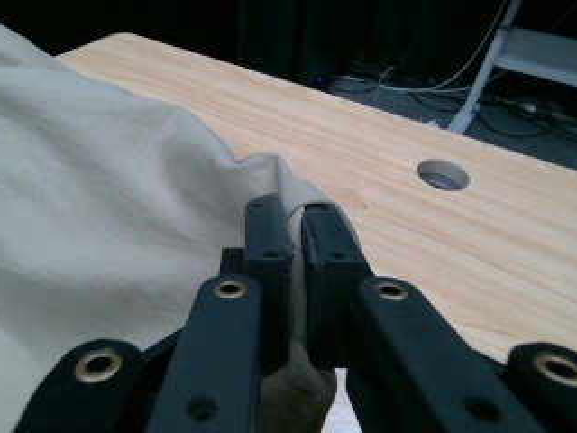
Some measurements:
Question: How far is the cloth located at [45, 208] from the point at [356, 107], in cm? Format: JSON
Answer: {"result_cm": 41.8}

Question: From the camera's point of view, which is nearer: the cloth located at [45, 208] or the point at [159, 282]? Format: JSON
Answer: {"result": "point at [159, 282]"}

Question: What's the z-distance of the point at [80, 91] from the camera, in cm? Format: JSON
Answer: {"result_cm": 15.1}

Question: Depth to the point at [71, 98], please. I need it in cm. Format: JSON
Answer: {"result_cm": 14.7}

